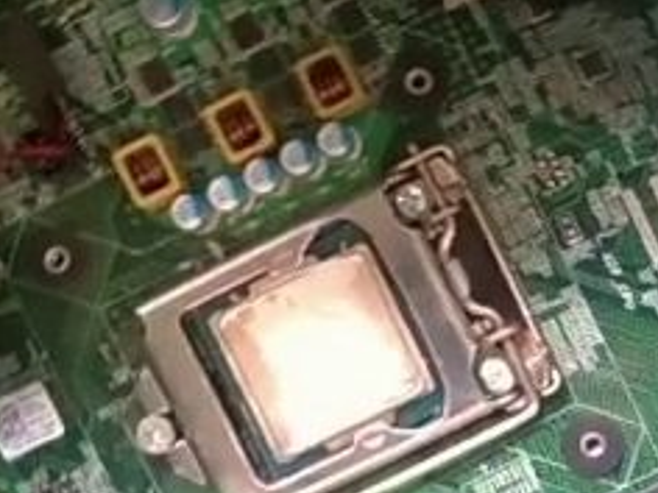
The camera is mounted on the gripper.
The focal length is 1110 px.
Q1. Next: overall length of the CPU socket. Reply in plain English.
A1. It's 7.2 centimetres long.

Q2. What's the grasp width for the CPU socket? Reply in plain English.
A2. Somewhere near 5.1 centimetres.

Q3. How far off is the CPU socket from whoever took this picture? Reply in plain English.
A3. Close to 20.1 centimetres.

